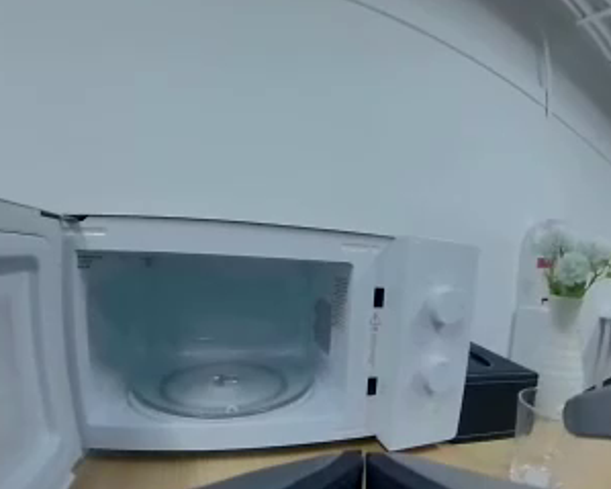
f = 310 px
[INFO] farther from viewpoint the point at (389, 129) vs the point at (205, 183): point at (389, 129)
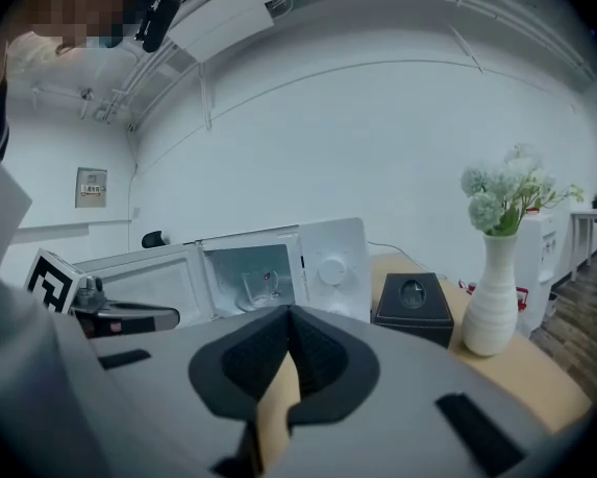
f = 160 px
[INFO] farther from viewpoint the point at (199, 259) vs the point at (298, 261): point at (199, 259)
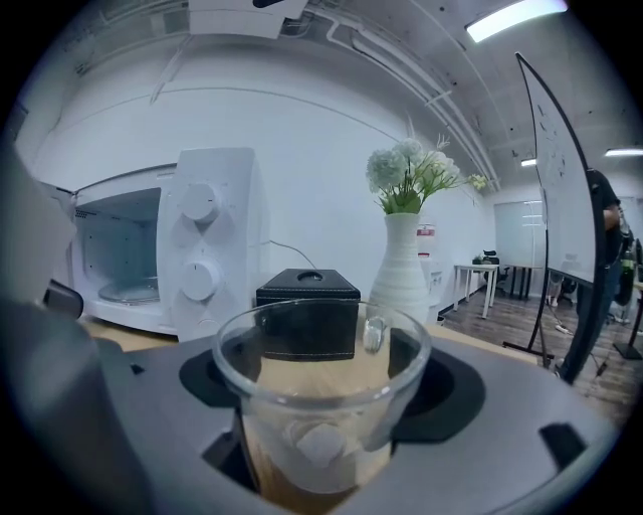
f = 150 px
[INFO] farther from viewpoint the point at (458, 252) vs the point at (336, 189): point at (458, 252)
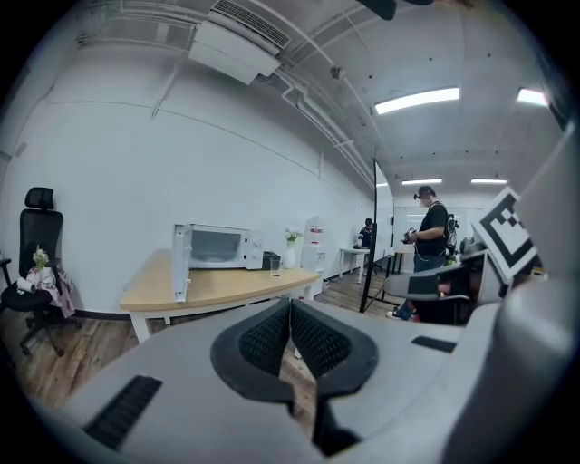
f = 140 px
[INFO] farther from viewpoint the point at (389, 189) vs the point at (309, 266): point at (309, 266)
